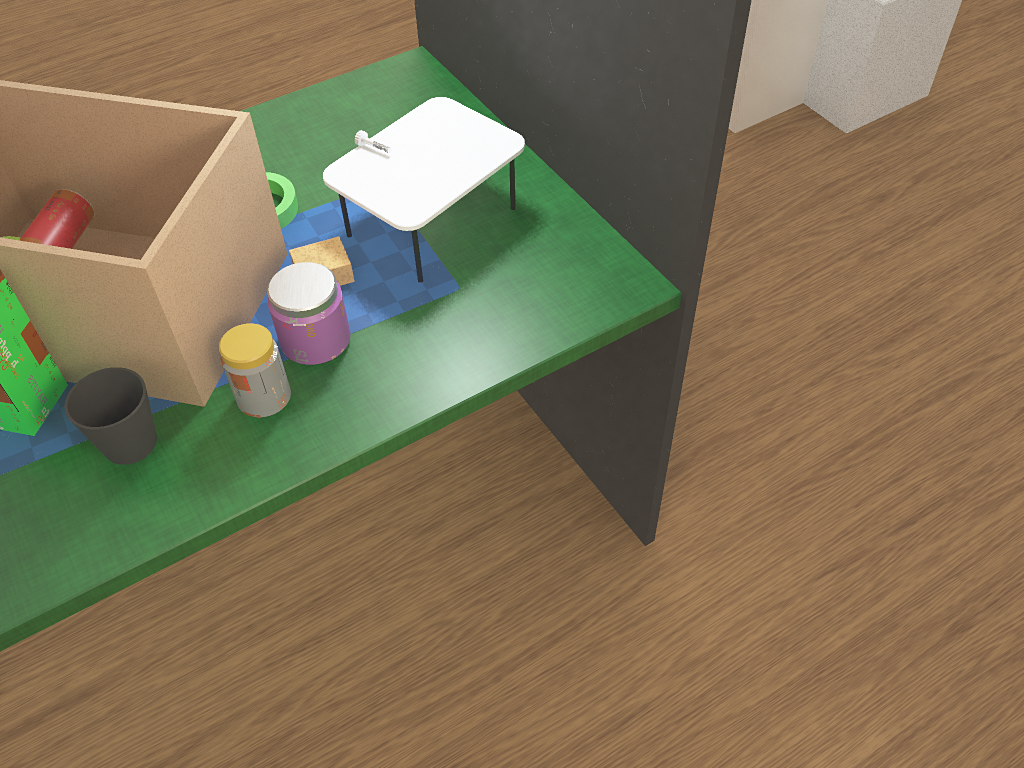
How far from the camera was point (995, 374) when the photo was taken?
193.3 centimetres

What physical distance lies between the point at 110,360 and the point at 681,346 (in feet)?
2.313

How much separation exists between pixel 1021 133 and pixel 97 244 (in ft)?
7.057

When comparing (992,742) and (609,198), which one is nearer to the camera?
(609,198)

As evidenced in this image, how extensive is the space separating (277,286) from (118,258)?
19.1 cm

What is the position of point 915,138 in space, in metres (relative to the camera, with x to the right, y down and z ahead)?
(0.986, -0.600, 2.406)

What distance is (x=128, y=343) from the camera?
3.518ft

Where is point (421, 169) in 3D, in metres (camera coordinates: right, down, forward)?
(-0.113, -0.268, 1.230)

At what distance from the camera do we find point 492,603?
5.395 feet

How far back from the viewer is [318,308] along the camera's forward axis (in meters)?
1.106

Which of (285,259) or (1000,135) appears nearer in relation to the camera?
(285,259)

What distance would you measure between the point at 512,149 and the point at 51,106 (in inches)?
21.90

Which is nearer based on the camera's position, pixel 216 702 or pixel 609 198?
pixel 609 198

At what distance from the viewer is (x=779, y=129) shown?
2.440 m

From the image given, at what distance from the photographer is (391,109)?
1.493 meters

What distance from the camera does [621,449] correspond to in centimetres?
161.3

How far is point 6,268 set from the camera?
40.10 inches
